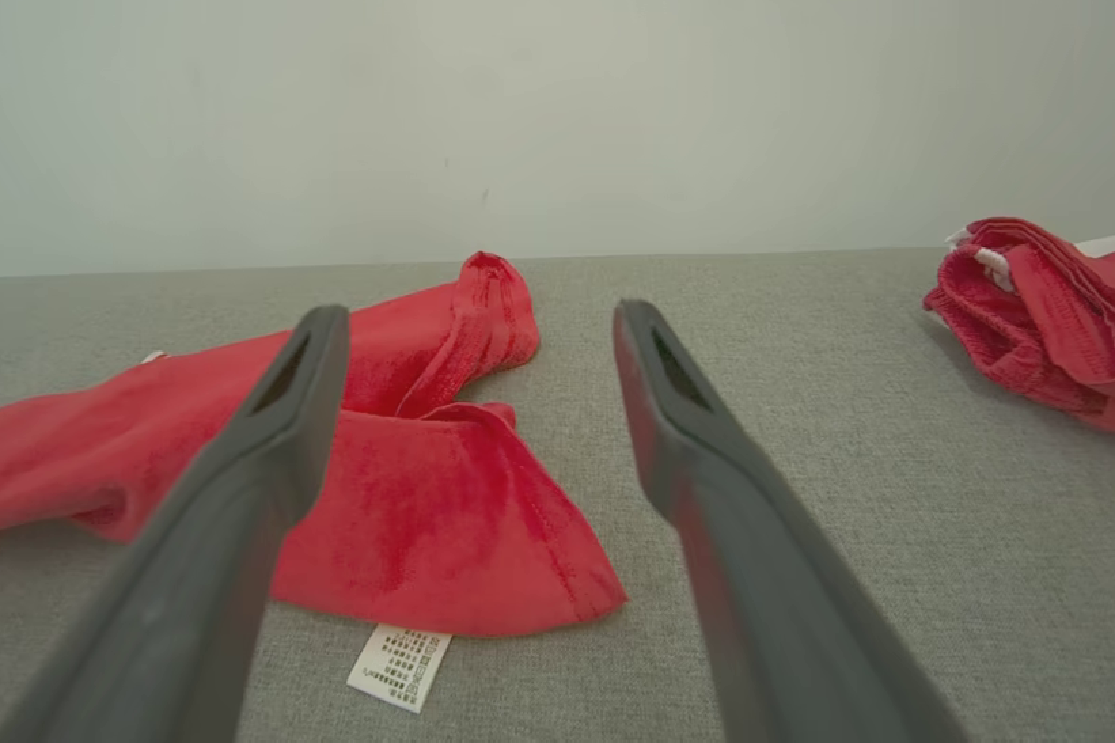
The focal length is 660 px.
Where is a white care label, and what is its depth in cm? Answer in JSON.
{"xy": [398, 663], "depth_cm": 21.3}
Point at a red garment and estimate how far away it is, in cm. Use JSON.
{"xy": [446, 544], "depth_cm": 22.3}
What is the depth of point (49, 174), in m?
0.700
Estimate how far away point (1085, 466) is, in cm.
26.0
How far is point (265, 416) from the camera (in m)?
0.087
